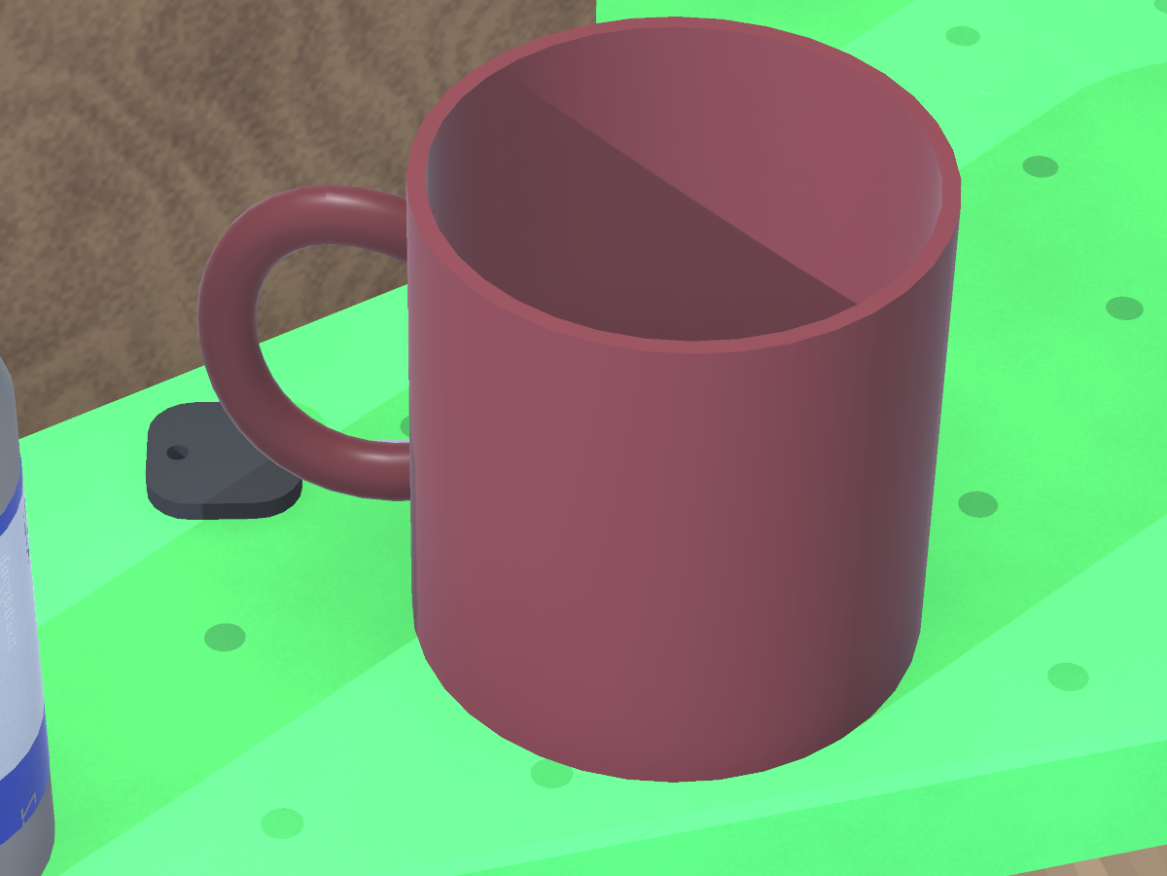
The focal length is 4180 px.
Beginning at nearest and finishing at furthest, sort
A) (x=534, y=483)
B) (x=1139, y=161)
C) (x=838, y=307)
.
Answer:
(x=534, y=483), (x=838, y=307), (x=1139, y=161)

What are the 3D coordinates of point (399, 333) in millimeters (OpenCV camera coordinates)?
(-34, -19, 775)

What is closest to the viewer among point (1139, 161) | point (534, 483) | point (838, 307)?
point (534, 483)

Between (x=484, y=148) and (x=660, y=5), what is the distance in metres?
0.175

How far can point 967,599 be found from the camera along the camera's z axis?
2.372 ft

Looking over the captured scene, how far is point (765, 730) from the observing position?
68.4 centimetres

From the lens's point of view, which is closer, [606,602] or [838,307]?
[606,602]

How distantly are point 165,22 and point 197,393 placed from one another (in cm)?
7.8

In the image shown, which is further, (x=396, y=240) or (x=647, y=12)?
(x=647, y=12)

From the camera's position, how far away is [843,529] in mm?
663

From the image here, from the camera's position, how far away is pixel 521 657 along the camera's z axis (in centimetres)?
68.0

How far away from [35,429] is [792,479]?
0.545ft

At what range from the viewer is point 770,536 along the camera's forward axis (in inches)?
25.82

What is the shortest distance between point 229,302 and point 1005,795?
153 millimetres

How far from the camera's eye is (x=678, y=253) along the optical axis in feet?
2.374

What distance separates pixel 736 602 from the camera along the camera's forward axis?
66.3 centimetres

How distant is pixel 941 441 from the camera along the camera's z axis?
2.475 feet

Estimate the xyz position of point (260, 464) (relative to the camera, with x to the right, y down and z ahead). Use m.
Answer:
(-0.057, 0.005, 0.741)

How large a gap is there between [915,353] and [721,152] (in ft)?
0.234

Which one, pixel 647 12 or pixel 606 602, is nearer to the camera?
pixel 606 602

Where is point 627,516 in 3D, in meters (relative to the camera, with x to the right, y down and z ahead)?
(0.007, 0.012, 0.651)

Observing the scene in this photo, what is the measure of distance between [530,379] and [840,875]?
4.46 inches

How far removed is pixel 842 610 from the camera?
67.6 centimetres
